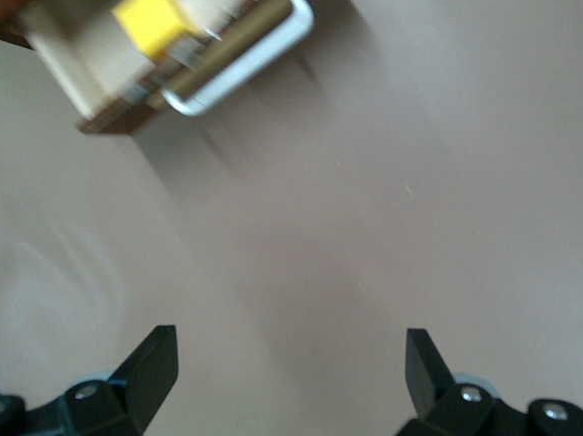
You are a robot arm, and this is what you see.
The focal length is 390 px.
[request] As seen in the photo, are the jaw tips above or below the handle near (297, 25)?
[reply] below
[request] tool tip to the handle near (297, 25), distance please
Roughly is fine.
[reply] 31 centimetres
